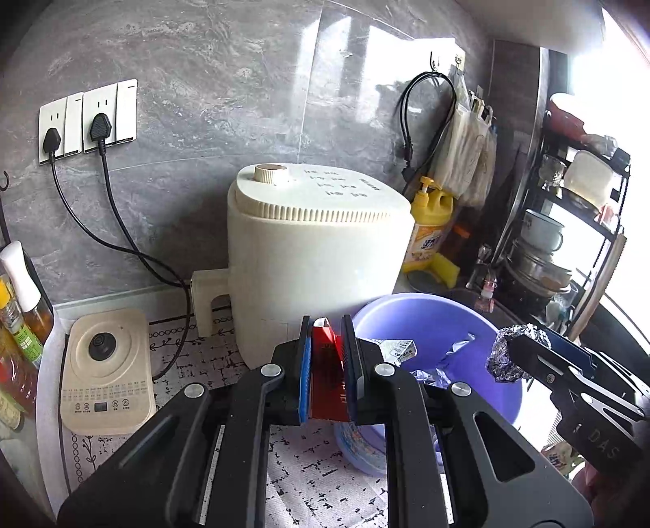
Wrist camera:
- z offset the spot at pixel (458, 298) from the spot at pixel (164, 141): 12 inches
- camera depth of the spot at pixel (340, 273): 9 inches
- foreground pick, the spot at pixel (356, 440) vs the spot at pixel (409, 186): The spot at pixel (356, 440)
